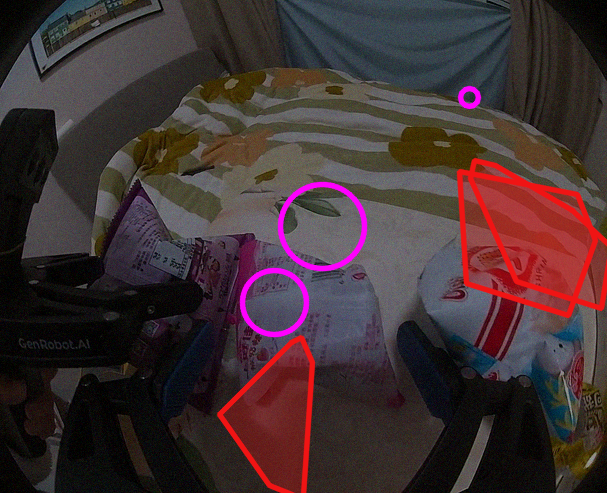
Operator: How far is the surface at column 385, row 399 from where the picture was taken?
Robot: approx. 10.5 centimetres
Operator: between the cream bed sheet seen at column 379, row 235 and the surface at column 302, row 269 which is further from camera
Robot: the cream bed sheet seen at column 379, row 235
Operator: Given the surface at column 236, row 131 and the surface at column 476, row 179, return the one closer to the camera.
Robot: the surface at column 476, row 179
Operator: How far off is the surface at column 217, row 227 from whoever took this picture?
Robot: approx. 21.6 centimetres
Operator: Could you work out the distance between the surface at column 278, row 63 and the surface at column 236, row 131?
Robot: approx. 69.1 centimetres
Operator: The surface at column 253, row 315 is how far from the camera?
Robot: approx. 11.5 centimetres
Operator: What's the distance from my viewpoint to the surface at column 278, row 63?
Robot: approx. 98.3 centimetres
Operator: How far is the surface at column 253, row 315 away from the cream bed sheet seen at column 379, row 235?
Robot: approx. 12.5 centimetres
